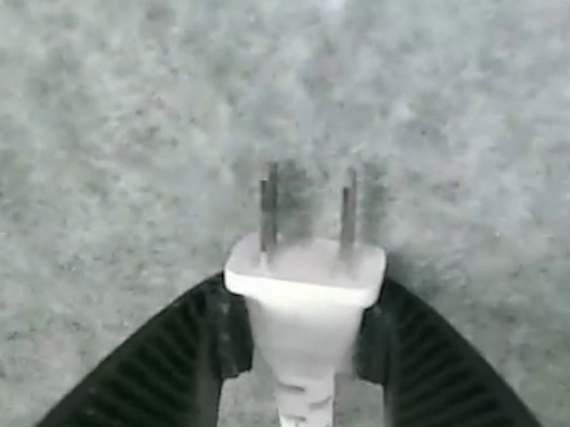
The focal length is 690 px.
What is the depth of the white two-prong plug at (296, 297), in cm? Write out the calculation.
Physical size ≈ 2.3 cm
Endpoints: (223, 272), (360, 320)
Size in the image = √((360 − 223)² + (320 − 272)²) = 145 px
Depth = focal length × physical size ÷ size in the image = 690 × 2.3 ÷ 145 = 10.9 cm
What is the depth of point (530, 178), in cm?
10.3
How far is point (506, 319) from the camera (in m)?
0.12
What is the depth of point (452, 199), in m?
0.11
